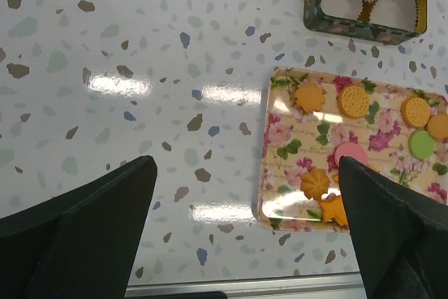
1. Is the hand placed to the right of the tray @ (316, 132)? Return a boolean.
false
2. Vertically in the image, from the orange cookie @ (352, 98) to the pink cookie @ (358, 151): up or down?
down
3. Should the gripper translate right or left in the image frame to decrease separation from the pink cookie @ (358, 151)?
right
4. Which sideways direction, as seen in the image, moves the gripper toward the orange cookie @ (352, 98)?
right
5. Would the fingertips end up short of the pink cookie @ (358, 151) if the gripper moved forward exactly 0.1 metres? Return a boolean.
true
